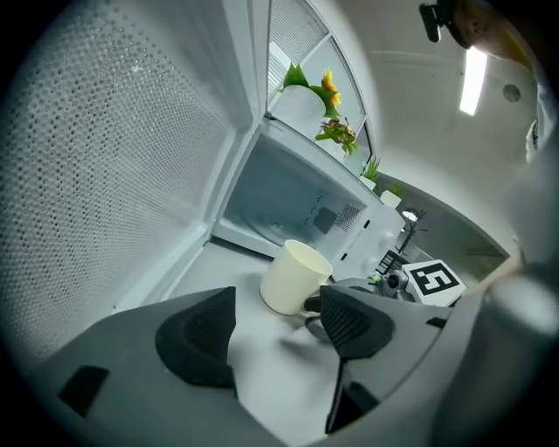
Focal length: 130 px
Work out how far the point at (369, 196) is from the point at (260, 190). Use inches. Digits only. 13.7
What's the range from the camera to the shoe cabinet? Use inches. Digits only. No shoe cabinet in view
